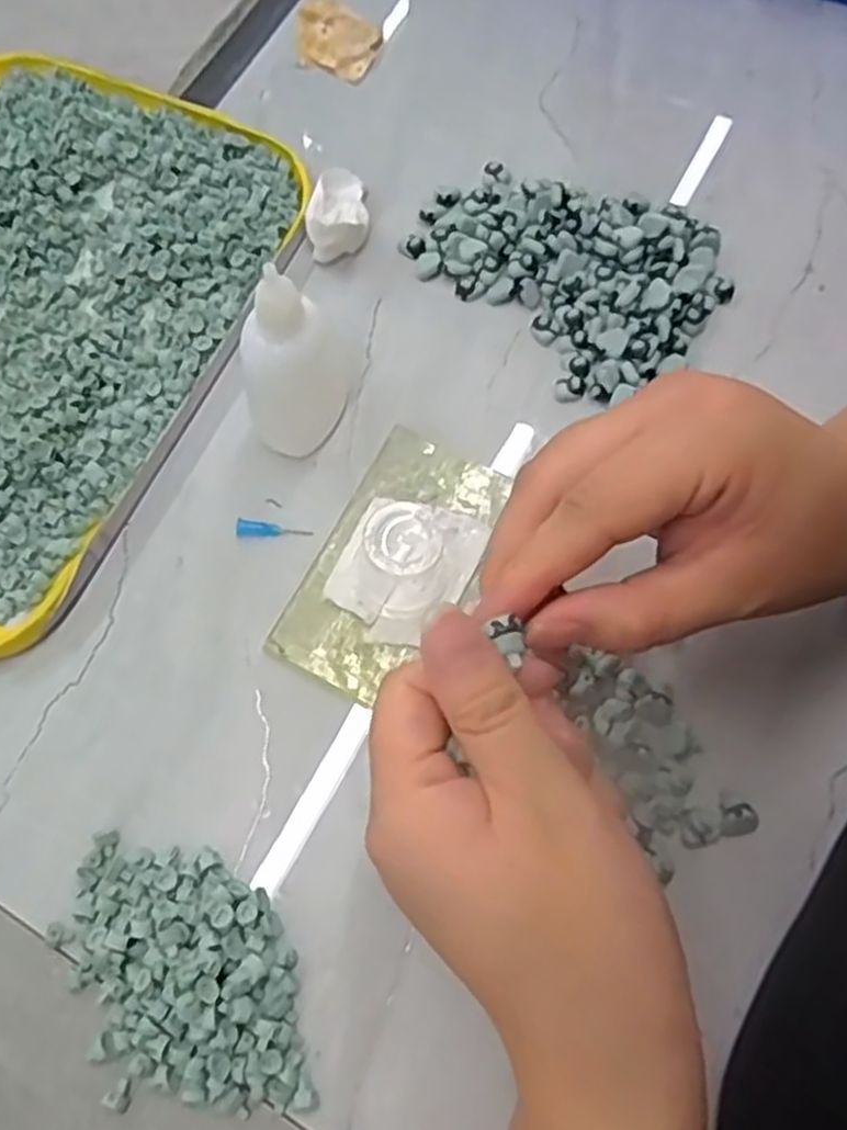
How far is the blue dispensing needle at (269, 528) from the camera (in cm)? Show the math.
Endpoints: (236, 524), (312, 536)
Physical size ≈ 3.1 cm
Size in the image = √((312 − 236)² + (536 − 524)²) = 77 px
Focal length ≈ 840 px
Depth = focal length × physical size ÷ size in the image = 840 × 3.1 ÷ 77 = 33.8 cm
